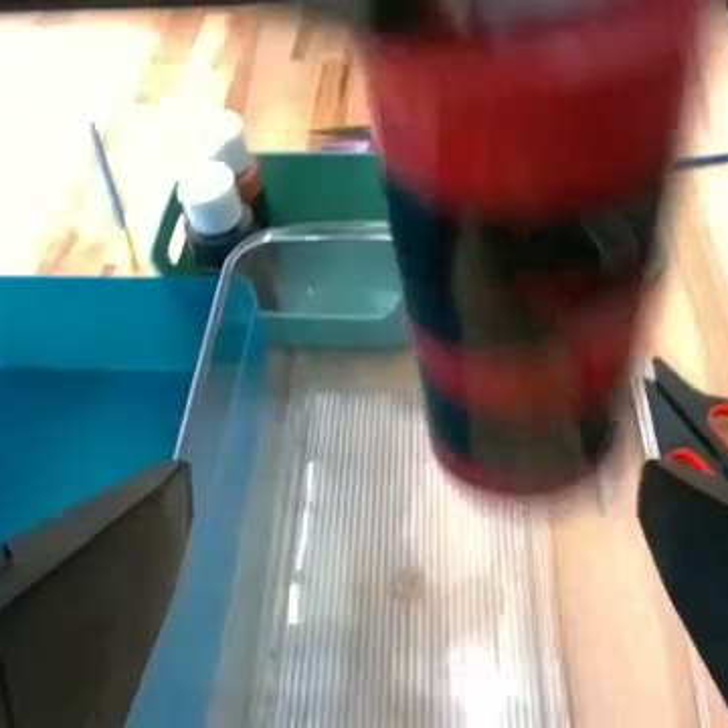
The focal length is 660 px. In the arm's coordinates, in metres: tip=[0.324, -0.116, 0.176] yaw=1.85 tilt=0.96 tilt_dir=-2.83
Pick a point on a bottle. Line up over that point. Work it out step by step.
Bottle: at (536, 263)
Where the gripper would land: (420, 484)
Gap right in the image ~ 0.011 m
Gap up in the image ~ 0.002 m
Image right, in the arm's axes = (cos(yaw), sin(yaw)) = (cos(1.85), sin(1.85)) = (-0.276, 0.961)
Image up, in the arm's axes = (-sin(yaw), cos(yaw)) = (-0.961, -0.276)
Move = gap right * image right + gap up * image up = 0.011 * (-0.276, 0.961) + 0.002 * (-0.961, -0.276) = (-0.005, 0.010) m
Target = tip + move = (0.324, -0.116) + (-0.005, 0.010) = (0.319, -0.106) m
Distance to move = sqrt((-0.005)**2 + 0.010**2) = 0.011 m
Already lined up (within 0.02 m)? 0.011 < 0.02, so yes
